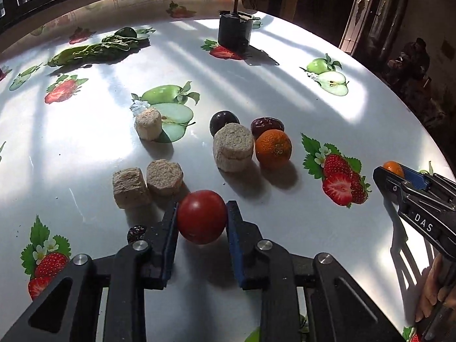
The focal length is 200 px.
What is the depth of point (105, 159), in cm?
16.4
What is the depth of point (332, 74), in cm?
26.2
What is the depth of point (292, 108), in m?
0.216
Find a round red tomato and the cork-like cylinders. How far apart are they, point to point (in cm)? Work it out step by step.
Round red tomato: at (202, 220), depth ≈ 9.7 cm
Cork-like cylinders: at (165, 177), depth ≈ 14.0 cm
Gap across the image ≈ 3.1 cm
Depth gap = 14.0 - 9.7 = 4.3 cm
Straight-line distance = √(gap across the image² + depth gap²) = √(3.1² + 4.3²) = 5.3 cm
